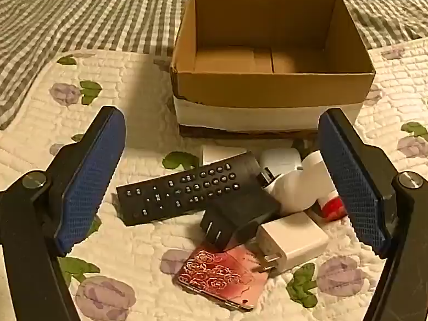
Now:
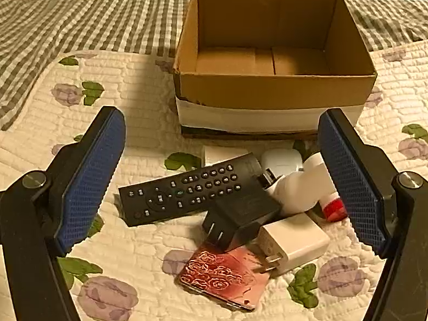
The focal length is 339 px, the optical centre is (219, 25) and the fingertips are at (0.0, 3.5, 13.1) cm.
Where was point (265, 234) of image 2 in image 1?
[263, 233]
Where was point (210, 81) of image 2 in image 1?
[208, 79]
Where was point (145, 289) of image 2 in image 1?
[144, 289]
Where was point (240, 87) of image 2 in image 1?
[239, 86]
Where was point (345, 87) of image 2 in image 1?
[343, 85]
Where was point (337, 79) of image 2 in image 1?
[335, 77]
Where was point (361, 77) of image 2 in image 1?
[359, 75]
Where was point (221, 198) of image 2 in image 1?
[219, 197]
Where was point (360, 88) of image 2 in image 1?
[358, 86]
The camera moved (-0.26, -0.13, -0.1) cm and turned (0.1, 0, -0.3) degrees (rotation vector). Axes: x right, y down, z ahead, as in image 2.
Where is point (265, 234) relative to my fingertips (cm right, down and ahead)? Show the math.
In image 1: (263, 233)
Lens distortion: too large to triangulate
Depth by eye ≈ 26.6 cm
Right of the camera ≈ 4.2 cm
Down from the camera ≈ 19.2 cm
From the fingertips = (right, down, depth) − fingertips = (4.2, 19.2, 26.6) − (0.0, 3.5, 13.1) = (4.2, 15.7, 13.5) cm
Between the fingers? no
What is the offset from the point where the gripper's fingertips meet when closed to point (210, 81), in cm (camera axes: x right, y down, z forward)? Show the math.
In image 1: (208, 79)
Lens distortion: small
With the camera's turn undone = (208, 79) rotated by (-0.1, 0, 0.3) degrees = (208, 80)
Disparity in x = 208 − 210 = -2 px, too small to triangulate
Depth by eye ≈ 32.9 cm
Right of the camera = (x − centre x) × depth / focal length = (210 − 219) × 32.9 / 339 = -0.9 cm
Down from the camera = (y − centre y) × depth / focal length = (81 − 25) × 32.9 / 339 = 5.4 cm
From the fingertips = (right, down, depth) − fingertips = (-0.9, 5.4, 32.9) − (0.0, 3.5, 13.1) = (-0.9, 1.9, 19.8) cm
Between the fingers? no
